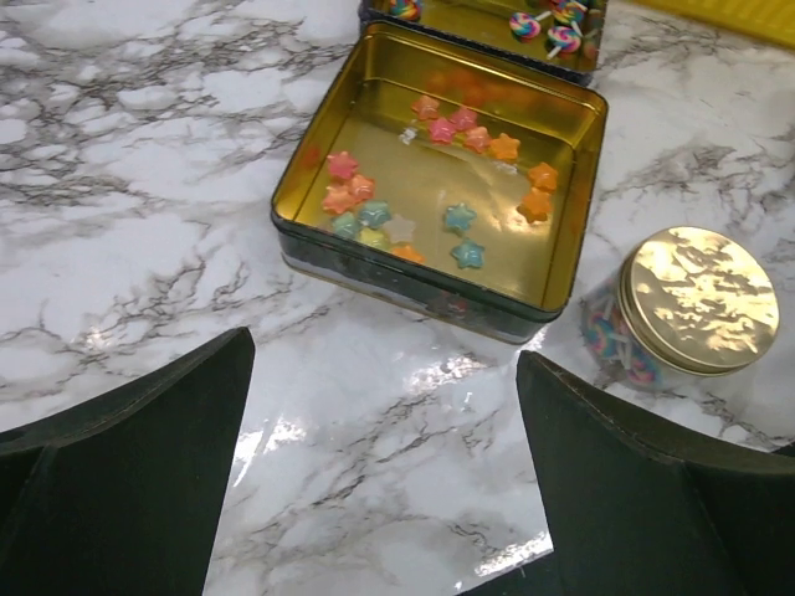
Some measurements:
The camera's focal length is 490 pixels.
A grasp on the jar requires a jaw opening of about 100 mm.
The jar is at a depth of 251 mm.
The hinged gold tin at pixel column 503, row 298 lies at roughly 257 mm from the camera.
